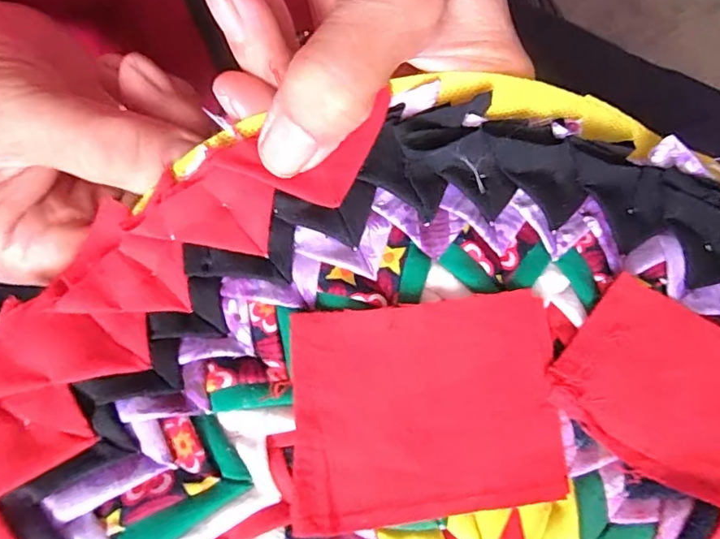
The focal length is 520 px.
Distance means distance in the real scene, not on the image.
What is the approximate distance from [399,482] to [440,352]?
35 mm

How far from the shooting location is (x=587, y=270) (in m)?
0.152

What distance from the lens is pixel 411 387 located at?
0.142m

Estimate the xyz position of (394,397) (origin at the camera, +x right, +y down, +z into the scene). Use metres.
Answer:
(0.010, 0.034, 0.142)

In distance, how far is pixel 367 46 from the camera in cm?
12.5

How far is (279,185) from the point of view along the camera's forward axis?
0.484 feet

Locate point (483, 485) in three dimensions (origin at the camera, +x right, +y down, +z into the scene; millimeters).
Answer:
(33, 56, 138)

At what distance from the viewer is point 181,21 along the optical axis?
0.799 feet

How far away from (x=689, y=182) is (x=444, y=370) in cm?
9.7

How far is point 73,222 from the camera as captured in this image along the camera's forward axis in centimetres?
16.5

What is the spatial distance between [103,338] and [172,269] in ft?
0.084

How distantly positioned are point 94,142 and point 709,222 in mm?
182

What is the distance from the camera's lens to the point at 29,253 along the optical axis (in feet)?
0.525

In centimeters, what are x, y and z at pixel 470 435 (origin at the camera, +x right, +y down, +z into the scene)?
(3.1, 4.4, 14.0)

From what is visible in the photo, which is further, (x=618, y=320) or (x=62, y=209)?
(x=62, y=209)

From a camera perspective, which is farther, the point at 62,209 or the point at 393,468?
the point at 62,209

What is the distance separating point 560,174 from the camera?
0.158m

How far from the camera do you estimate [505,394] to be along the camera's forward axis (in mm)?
143

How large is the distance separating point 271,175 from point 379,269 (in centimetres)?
4.1

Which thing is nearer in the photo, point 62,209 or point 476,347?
point 476,347

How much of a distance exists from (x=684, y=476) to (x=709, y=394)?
2.3 cm
